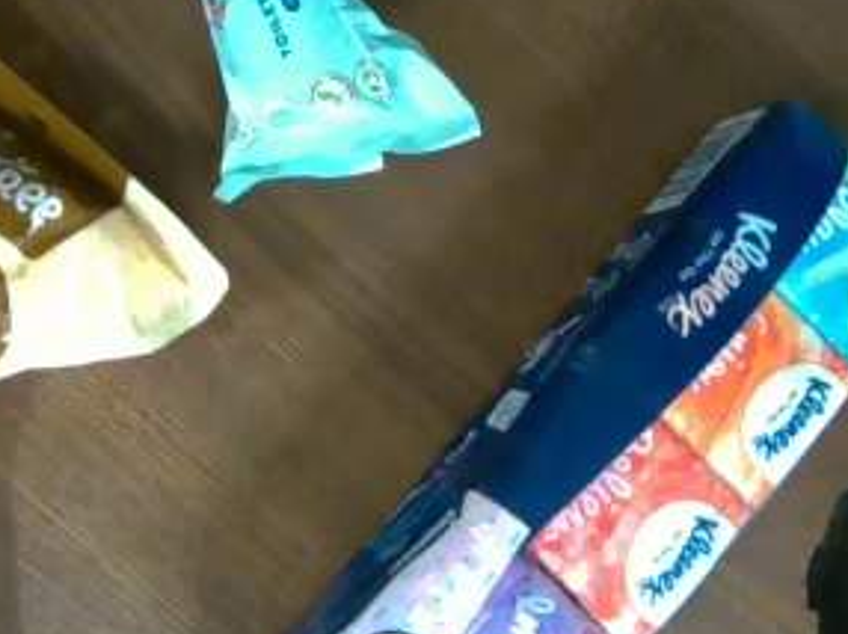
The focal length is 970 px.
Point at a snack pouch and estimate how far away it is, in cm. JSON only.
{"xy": [4, 265], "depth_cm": 27.1}
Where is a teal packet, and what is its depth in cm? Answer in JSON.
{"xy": [339, 93], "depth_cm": 28.4}
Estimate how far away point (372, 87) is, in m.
0.28
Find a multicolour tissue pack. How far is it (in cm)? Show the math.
Location: (558, 534)
Opposite edges: (488, 406), (699, 584)
Size in pixels = √((699 − 488)² + (584 − 406)²) = 276 px
True size ≈ 7.8 cm
Distance = focal length × true size ÷ size in pixels = 970 × 7.8 ÷ 276 = 27.4 cm
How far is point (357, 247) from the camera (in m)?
0.33
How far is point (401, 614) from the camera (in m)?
0.26
